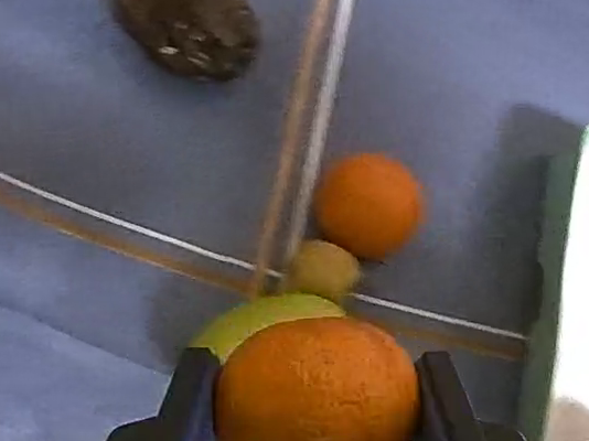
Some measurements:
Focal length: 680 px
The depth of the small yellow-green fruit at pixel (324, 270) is 20.6 cm.
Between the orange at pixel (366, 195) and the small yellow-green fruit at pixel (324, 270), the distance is 2.8 cm.
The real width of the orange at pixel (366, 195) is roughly 3.5 cm.
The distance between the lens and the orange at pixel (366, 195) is 21.5 cm.
